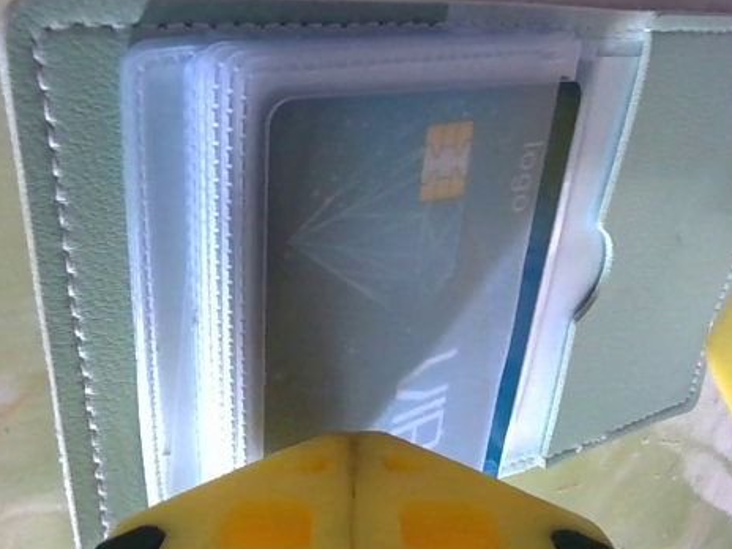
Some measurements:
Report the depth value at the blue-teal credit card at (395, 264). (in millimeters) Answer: 87 mm
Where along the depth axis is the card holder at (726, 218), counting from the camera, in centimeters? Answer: 14.7 cm
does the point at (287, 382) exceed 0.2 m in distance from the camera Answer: no
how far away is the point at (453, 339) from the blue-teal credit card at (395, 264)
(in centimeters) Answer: 2.1 cm
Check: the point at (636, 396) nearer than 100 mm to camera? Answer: no
